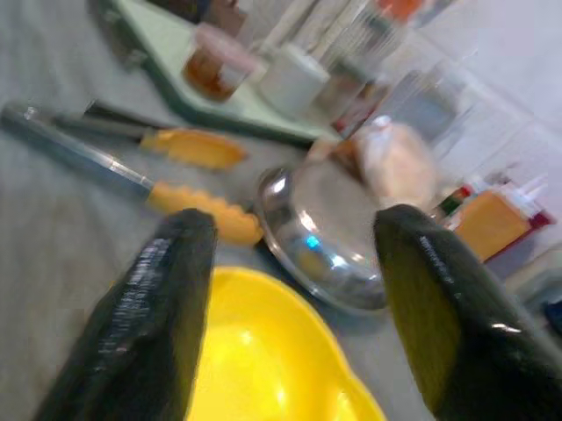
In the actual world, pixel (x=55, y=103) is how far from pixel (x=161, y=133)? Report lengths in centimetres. 7.1 cm
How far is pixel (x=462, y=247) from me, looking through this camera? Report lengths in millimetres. 72 mm
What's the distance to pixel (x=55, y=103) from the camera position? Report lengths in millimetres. 243 mm
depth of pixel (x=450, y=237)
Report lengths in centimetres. 7.4 cm
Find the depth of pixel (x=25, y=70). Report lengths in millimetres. 249 mm
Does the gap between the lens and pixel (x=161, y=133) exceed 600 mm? Nope
